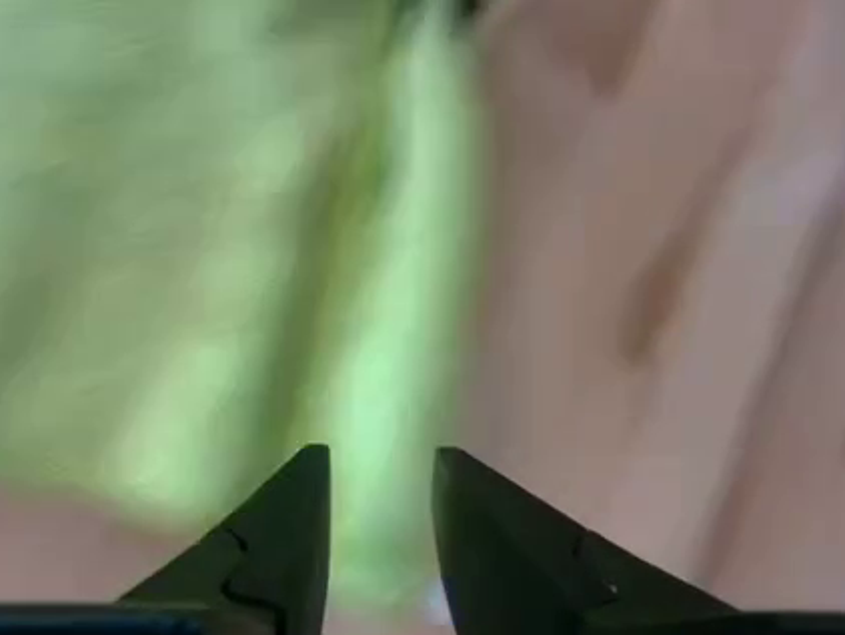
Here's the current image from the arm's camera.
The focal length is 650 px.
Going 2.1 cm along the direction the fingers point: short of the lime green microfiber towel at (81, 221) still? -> Yes
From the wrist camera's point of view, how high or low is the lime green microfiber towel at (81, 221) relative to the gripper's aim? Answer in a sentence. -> Jog 3.8 cm up.
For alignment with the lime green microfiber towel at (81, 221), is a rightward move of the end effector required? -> No
